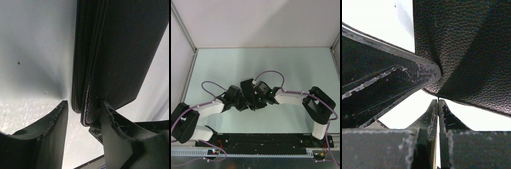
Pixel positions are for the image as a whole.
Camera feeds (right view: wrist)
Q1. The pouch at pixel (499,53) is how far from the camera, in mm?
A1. 106 mm

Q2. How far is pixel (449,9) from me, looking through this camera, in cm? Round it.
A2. 11 cm

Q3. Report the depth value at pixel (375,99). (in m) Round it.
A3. 0.10 m

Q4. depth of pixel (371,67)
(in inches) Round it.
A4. 4 in

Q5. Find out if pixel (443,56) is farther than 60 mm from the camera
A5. Yes

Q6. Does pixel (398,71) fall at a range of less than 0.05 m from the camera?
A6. No

